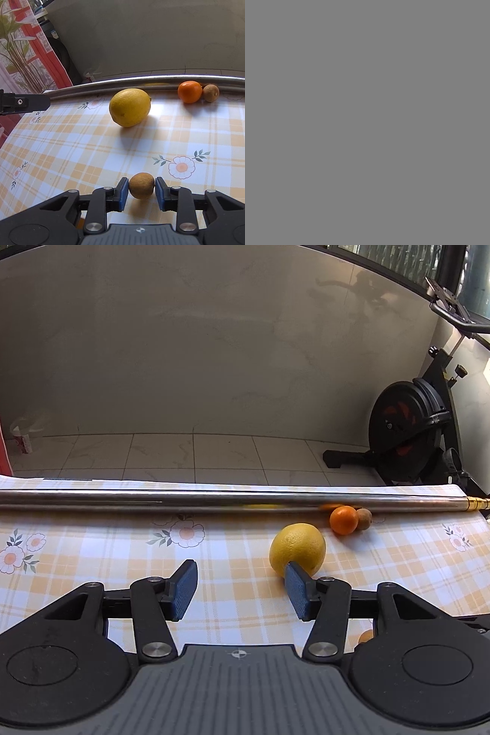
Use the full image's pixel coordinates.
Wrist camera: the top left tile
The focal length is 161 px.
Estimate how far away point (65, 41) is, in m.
1.237
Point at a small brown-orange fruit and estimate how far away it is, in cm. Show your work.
Pixel: (141, 188)
Opposite edges: (141, 172), (141, 199)
Size in pixels = 199 − 172 = 27 px
True size ≈ 2.4 cm
Depth = focal length × true size / size in pixels = 161 × 2.4 / 27 = 14.3 cm
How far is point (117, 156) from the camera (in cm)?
21.8
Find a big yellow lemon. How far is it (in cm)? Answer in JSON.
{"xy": [130, 107], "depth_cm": 21.1}
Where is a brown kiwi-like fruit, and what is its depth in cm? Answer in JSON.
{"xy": [210, 93], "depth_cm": 21.7}
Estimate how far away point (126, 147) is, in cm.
22.4
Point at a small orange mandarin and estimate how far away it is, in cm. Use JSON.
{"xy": [189, 92], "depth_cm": 22.6}
